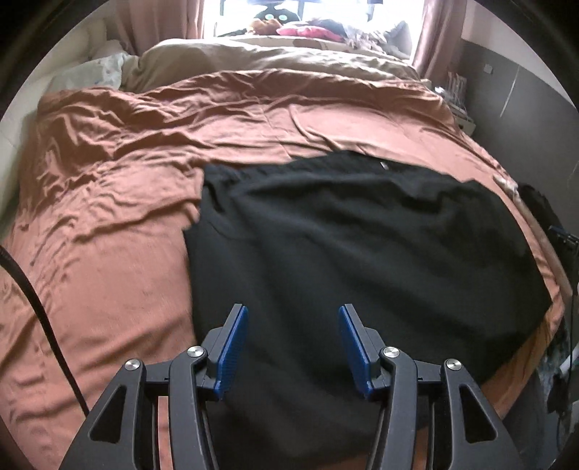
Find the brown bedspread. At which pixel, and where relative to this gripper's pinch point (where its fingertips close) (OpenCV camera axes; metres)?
(108, 224), offset (-0.274, -0.073, 0.120)

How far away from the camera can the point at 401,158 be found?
40.4cm

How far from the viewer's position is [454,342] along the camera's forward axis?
0.564 ft

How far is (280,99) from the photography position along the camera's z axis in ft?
1.726

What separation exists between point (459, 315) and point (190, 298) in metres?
0.295

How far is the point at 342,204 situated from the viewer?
255 mm

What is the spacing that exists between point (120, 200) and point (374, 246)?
15.29 inches

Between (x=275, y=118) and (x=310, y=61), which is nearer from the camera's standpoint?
(x=275, y=118)

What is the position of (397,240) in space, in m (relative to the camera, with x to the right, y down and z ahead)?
(0.128, -0.011, 0.243)

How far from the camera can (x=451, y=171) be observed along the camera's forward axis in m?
0.412

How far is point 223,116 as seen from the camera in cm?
47.4

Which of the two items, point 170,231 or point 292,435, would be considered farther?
point 170,231

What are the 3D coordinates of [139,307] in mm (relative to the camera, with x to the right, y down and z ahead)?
(-159, 61, 189)

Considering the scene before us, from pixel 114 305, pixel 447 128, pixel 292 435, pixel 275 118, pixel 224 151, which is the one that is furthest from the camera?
pixel 447 128

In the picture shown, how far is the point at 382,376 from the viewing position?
0.219 ft

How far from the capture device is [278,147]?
0.387 m

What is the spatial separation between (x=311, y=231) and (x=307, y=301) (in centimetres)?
7.9

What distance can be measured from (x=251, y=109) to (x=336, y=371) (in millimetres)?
609
